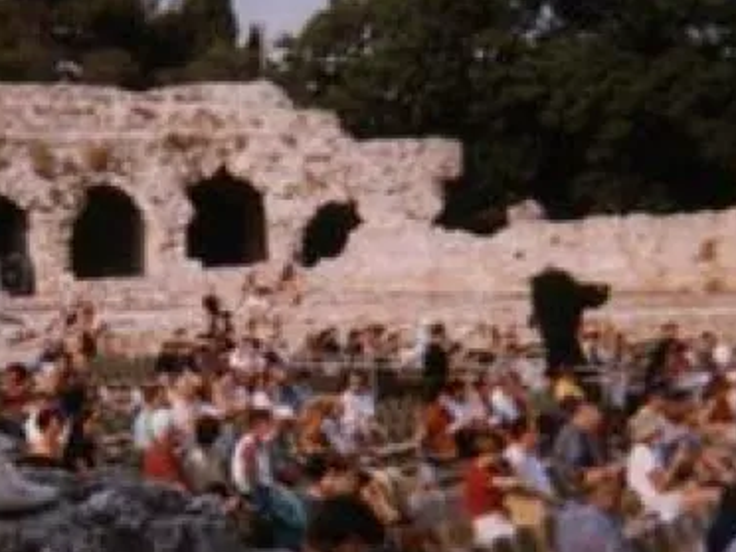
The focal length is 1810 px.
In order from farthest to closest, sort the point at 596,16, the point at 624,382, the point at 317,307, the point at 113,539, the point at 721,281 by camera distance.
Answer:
the point at 317,307, the point at 721,281, the point at 596,16, the point at 624,382, the point at 113,539

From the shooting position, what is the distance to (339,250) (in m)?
32.6

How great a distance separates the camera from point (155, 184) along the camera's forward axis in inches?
1214

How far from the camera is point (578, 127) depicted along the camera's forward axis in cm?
1408

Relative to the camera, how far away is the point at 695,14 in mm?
3730

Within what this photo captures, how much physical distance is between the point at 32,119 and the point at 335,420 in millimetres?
21413

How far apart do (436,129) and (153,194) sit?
18.2ft

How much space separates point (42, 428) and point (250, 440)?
1115 millimetres

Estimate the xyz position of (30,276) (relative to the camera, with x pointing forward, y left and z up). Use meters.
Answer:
(29.99, 5.64, 0.01)

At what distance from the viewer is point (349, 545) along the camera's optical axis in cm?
381

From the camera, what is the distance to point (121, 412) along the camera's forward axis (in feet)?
43.0

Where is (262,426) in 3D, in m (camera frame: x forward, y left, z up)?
(8.15, 0.48, -0.68)

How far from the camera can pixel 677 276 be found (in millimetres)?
20609

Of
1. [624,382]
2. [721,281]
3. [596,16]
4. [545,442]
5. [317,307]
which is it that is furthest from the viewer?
[317,307]

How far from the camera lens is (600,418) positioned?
5.05 meters

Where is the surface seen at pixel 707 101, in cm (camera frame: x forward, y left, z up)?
(489, -89, 46)

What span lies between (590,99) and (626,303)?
1.60 m

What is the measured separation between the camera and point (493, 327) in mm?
16210

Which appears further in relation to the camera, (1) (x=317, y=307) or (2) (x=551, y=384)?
(1) (x=317, y=307)

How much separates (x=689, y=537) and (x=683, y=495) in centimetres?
13

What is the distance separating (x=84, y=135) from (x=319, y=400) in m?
20.6

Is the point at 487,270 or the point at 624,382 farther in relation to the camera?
the point at 487,270

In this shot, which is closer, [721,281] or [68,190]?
[721,281]
